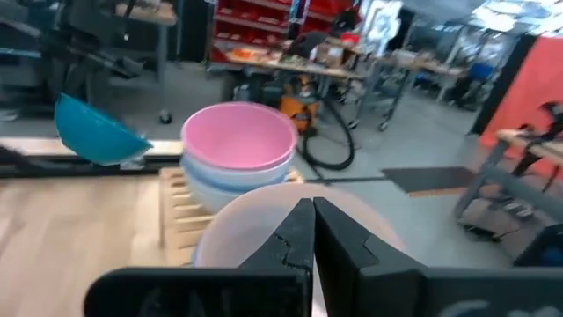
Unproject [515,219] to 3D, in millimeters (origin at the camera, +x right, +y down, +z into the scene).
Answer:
(1873, 476, 2260)

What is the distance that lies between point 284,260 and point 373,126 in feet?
14.005

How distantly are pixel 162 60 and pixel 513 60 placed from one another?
473.4 cm

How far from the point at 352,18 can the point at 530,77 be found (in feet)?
8.591

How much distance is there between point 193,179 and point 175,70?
173.61 inches

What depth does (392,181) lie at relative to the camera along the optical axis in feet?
9.233

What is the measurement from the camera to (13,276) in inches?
17.23

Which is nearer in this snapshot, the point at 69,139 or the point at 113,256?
the point at 69,139

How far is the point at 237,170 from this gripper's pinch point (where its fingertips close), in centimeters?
22.6

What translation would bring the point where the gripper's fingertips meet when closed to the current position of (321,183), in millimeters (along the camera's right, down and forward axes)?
(331, 185, 2398)

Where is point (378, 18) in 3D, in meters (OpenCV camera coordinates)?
(1.090, -1.605, 3.209)

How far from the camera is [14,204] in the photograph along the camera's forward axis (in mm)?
551

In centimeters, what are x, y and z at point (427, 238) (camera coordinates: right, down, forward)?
(112.4, 60.1, 218.7)

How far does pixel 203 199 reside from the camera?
14.41 inches

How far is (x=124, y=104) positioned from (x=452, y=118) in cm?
539.3

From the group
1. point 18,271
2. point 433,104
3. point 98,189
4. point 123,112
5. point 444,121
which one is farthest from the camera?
point 433,104

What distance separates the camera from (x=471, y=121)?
532.6 centimetres

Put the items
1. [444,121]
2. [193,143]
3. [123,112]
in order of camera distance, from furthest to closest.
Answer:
[444,121] > [123,112] > [193,143]

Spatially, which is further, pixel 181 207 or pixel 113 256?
pixel 113 256

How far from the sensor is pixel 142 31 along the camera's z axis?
8.915 ft

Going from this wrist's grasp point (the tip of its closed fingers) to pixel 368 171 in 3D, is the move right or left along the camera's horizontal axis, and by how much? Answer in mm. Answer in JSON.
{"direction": "right", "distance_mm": 859}

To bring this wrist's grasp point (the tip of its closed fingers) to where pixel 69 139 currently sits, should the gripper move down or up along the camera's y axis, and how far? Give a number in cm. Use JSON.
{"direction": "up", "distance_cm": 4.8}

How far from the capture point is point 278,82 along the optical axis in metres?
3.106

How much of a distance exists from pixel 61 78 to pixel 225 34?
4.148 m

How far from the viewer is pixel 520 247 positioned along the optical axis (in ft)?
7.256

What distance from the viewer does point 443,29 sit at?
499.5cm

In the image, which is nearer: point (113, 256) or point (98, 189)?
point (113, 256)
